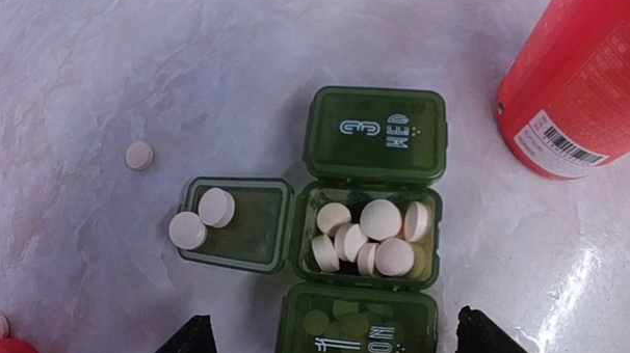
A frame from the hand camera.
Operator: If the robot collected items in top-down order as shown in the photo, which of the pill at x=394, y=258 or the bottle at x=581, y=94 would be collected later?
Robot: the pill
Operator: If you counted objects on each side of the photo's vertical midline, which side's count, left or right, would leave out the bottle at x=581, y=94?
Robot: left
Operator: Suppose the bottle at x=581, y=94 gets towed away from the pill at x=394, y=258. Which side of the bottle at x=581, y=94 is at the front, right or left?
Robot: right
